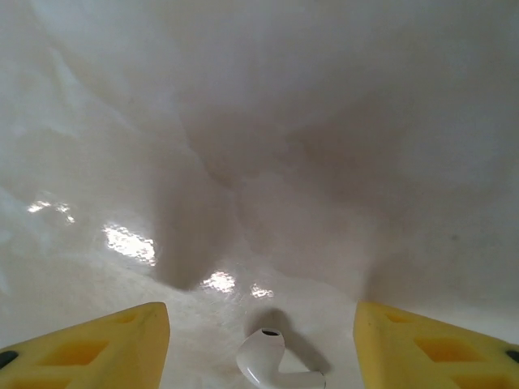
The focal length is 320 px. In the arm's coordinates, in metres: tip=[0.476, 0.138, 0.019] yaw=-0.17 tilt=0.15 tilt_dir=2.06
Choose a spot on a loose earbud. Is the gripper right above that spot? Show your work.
Loose earbud: pixel (268, 361)
Spot straight below the gripper: (263, 300)
Offset right in the image: about 0.002 m
Offset up in the image: about -0.014 m
Image right, in the arm's axes = (cos(yaw), sin(yaw)) = (cos(-0.17), sin(-0.17)) = (0.986, -0.169)
Image up, in the arm's axes = (-sin(yaw), cos(yaw)) = (0.169, 0.986)
Move = offset right * image right + offset up * image up = 0.002 * (0.986, -0.169) + (-0.014) * (0.169, 0.986) = (0.000, -0.014) m
Goal = tip + move = (0.476, 0.138) + (0.000, -0.014) = (0.476, 0.124) m
Length of the move = sqrt(0.000^2 + (-0.014)^2) = 0.014 m
Lined up (within 0.02 m)? 0.014 < 0.02, so yes
